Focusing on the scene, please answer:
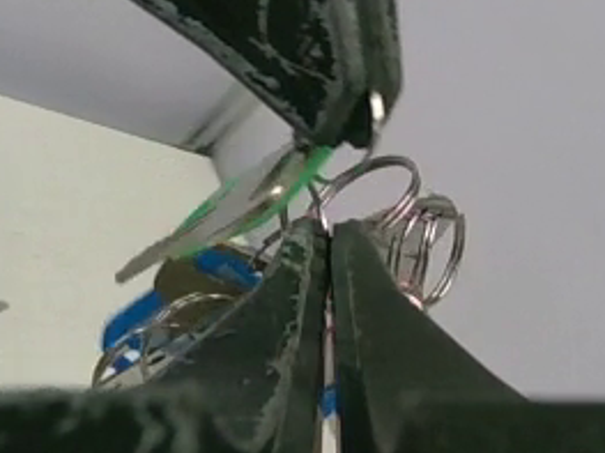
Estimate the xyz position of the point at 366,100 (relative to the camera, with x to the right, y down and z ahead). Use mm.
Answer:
(9, -18, 129)

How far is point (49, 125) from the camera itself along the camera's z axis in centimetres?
85.5

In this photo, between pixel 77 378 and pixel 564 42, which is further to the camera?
pixel 564 42

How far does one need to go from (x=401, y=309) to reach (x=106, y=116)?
92.4 centimetres

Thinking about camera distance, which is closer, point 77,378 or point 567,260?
point 77,378

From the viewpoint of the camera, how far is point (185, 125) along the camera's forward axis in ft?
3.462

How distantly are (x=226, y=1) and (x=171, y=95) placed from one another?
882 mm

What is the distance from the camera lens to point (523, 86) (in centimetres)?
81.0

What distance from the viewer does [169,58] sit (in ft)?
3.153

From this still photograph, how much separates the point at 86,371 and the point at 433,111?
0.406 metres

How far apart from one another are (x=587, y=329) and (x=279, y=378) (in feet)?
2.285

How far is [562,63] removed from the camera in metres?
0.787

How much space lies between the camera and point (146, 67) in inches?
37.62

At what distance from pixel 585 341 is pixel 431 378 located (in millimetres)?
692

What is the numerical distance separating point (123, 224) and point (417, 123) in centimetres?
29.9

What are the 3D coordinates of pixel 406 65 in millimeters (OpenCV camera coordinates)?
(106, -165, 903)

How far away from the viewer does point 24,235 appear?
2.411 ft

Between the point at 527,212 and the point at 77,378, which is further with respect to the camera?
the point at 527,212

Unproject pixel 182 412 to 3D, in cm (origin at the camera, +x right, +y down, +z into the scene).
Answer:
(-0.5, 0.7, 3.5)

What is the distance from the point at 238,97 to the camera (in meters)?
1.025

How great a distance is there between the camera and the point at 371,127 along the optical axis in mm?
131
